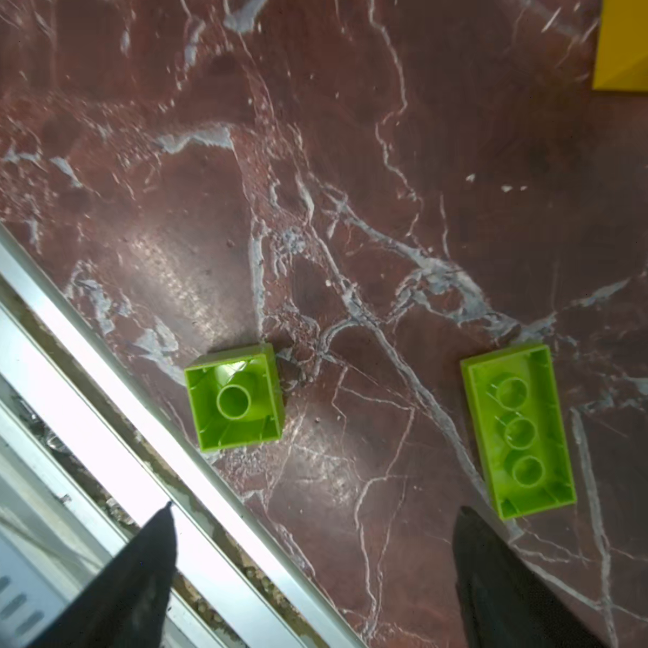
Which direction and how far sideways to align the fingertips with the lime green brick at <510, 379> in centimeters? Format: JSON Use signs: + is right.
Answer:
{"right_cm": 7.8}
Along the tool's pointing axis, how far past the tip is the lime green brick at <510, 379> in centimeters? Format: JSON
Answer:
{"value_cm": 5.8}
